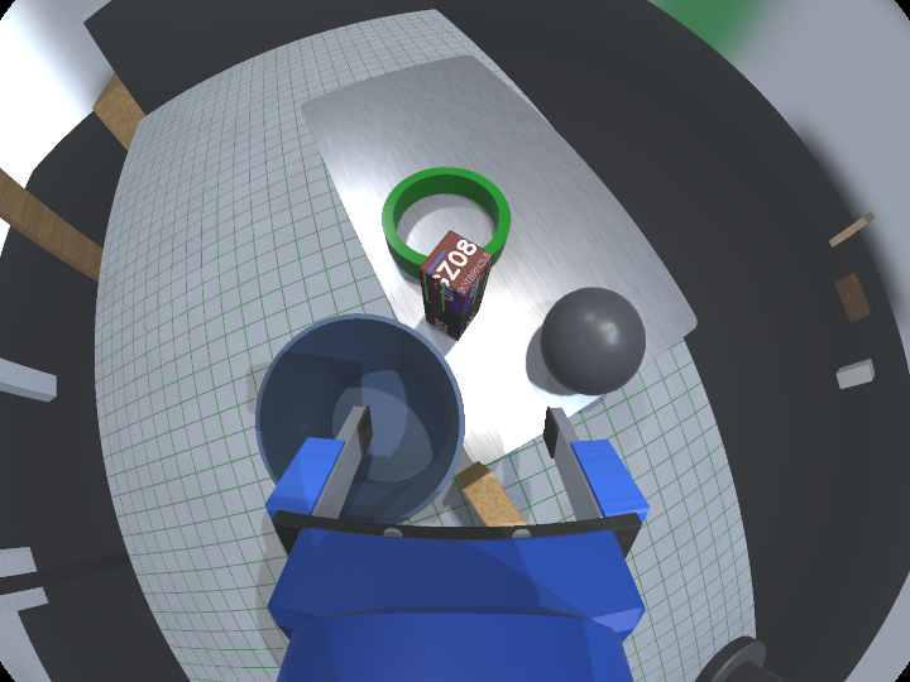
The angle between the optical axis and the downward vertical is 16 degrees.
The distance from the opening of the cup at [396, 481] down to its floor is 3.3 inches.
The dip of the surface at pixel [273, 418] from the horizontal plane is 87 degrees.
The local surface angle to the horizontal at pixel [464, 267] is 0 degrees.
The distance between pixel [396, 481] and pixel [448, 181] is 8.7 inches.
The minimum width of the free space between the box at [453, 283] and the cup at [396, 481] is 1.1 inches.
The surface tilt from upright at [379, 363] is 6 degrees.
